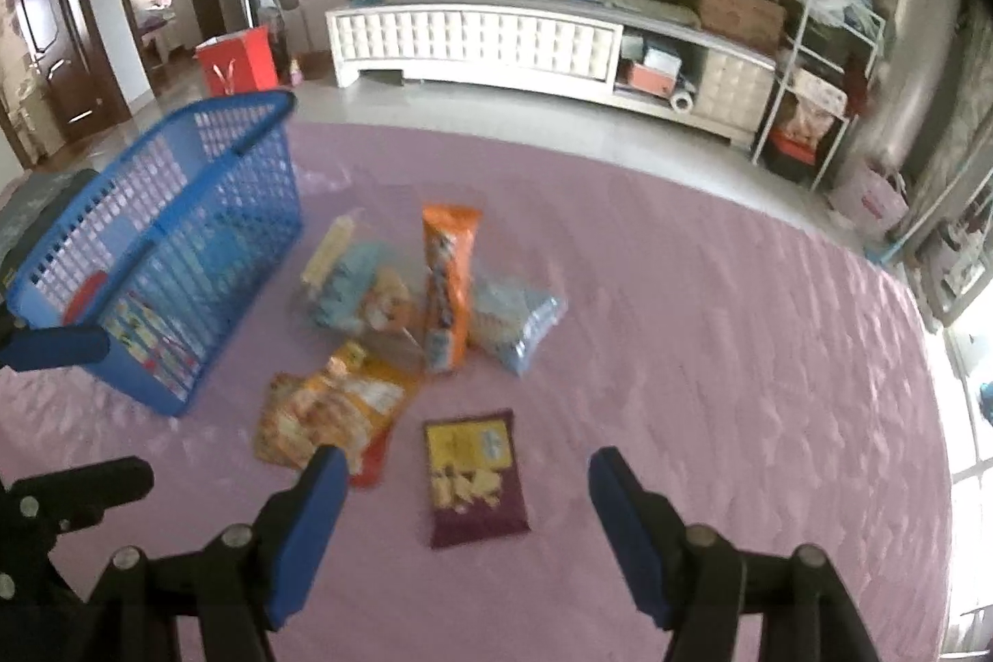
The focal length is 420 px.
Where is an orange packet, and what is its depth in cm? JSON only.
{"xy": [449, 225], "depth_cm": 22.3}
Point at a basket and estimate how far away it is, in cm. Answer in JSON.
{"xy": [160, 255], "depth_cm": 18.6}
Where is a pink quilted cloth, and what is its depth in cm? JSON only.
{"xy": [748, 361], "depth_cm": 26.7}
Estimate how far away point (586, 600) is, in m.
0.188
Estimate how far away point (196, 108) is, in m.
0.284
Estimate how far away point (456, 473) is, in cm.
22.4
